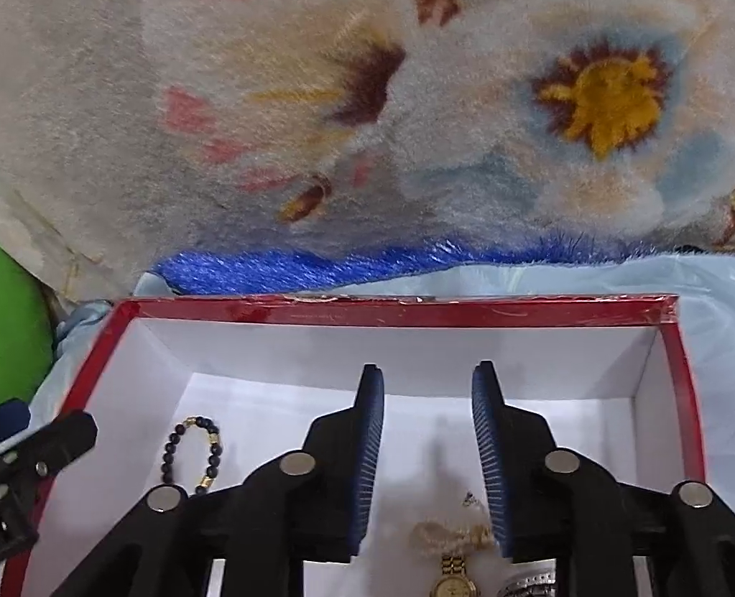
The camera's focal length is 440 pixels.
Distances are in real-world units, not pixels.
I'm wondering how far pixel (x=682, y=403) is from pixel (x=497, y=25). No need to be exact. roughly 18 cm
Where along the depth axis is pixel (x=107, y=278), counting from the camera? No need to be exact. 42 cm or so.
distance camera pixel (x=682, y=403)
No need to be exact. 13 cm.
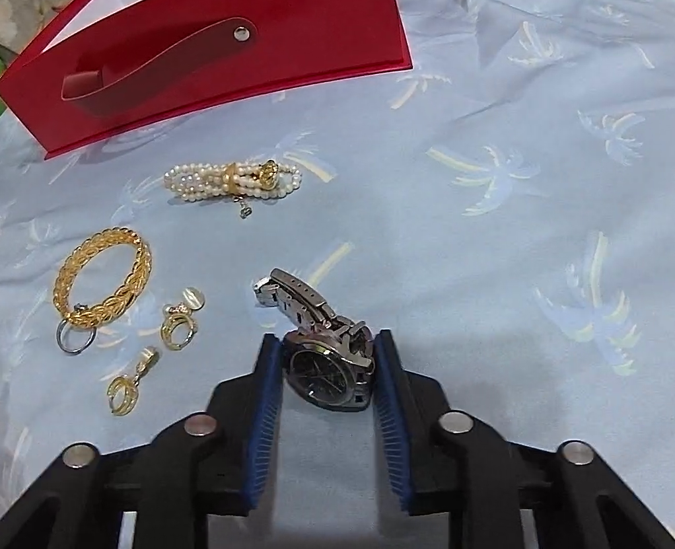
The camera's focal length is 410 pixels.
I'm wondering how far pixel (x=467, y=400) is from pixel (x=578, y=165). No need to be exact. roughly 12 cm
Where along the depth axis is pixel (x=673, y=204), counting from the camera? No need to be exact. 13 cm or so.
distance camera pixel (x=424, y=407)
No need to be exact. 9 cm.
